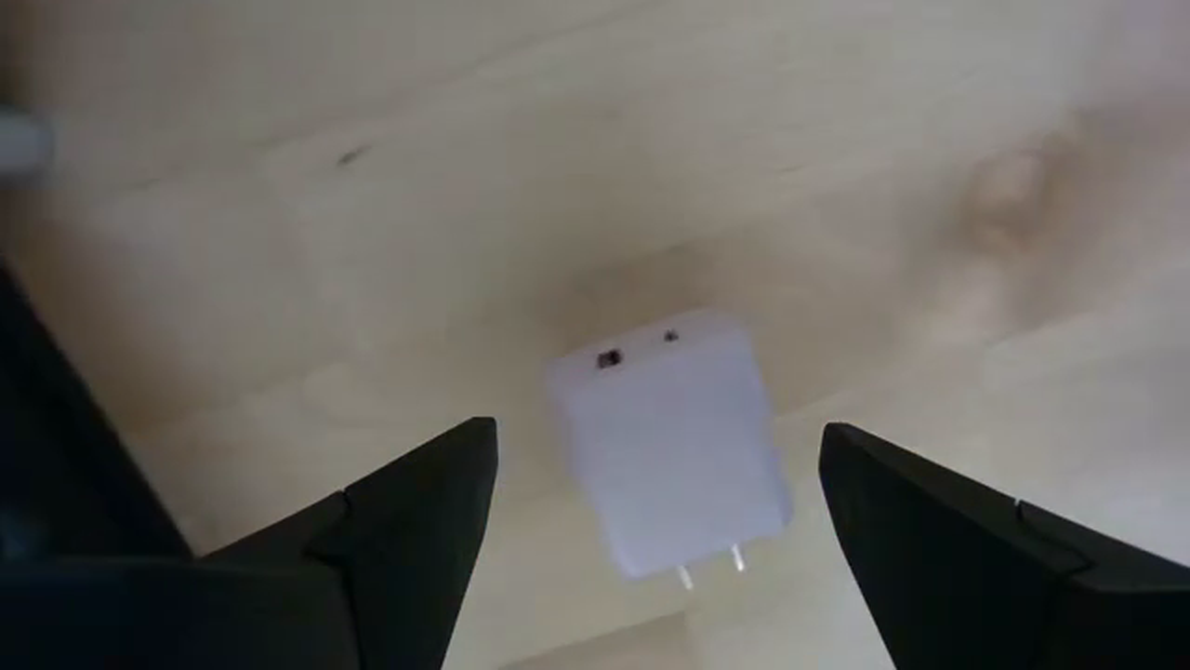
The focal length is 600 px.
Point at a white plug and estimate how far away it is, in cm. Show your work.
Pixel: (674, 442)
Opposite edges: (642, 325), (700, 558)
Span in the image = √((700 - 642)² + (558 - 325)²) = 240 px
Physical span ≈ 5.0 cm
Depth = focal length × physical span / span in the image = 600 × 5.0 / 240 = 12.5 cm
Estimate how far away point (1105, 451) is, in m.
0.157
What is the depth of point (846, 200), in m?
0.132
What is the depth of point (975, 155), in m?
0.131
